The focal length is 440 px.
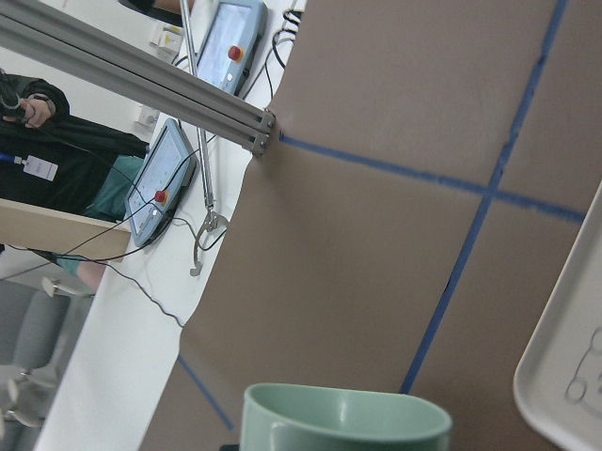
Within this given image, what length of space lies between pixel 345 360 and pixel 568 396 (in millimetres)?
225

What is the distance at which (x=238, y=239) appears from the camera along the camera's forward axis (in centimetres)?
69.5

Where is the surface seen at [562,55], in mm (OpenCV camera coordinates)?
(241, -159, 401)

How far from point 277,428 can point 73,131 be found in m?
1.457

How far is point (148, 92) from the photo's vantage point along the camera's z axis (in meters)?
0.557

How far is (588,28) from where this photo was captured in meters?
0.390

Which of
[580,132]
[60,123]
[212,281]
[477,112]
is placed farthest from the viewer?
[60,123]

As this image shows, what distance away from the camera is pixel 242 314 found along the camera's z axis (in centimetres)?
64.7

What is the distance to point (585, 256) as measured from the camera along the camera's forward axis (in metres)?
0.348

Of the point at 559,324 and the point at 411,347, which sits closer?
the point at 559,324

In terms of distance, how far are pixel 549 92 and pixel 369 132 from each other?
205 millimetres

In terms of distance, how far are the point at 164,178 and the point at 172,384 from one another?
53.7 centimetres

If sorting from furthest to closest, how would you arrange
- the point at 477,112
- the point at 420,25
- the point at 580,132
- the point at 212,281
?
1. the point at 212,281
2. the point at 420,25
3. the point at 477,112
4. the point at 580,132

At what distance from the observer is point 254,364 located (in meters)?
0.604

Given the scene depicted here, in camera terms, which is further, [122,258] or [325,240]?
[122,258]

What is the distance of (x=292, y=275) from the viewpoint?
0.591 metres

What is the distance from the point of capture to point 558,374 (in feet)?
1.138

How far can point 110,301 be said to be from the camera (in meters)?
1.209

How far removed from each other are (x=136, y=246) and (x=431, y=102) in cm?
88.5

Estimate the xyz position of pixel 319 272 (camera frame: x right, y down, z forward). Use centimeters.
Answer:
(2.3, 5.6, 55.7)

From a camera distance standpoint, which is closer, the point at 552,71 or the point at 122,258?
the point at 552,71

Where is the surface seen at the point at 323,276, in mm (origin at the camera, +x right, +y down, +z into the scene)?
(27, 61, 550)

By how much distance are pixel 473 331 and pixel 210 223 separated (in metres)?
0.639
